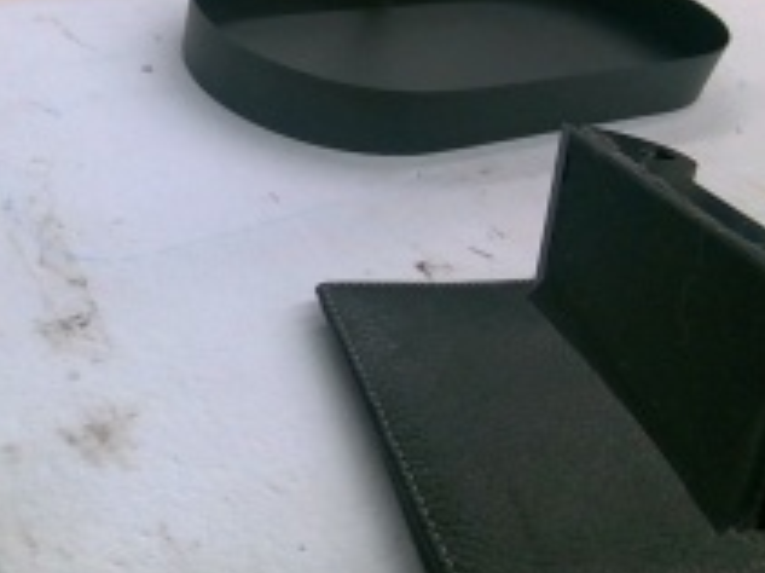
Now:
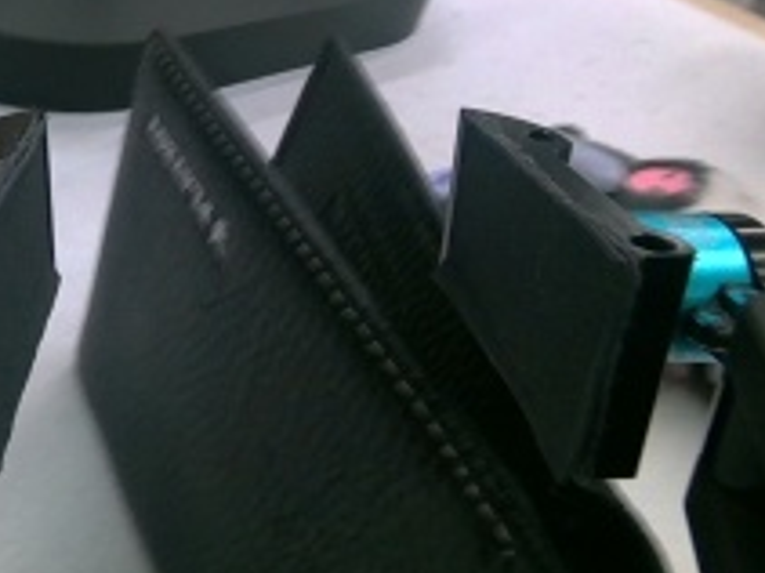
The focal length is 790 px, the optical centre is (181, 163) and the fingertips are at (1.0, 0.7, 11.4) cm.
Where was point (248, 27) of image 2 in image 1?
[524, 86]
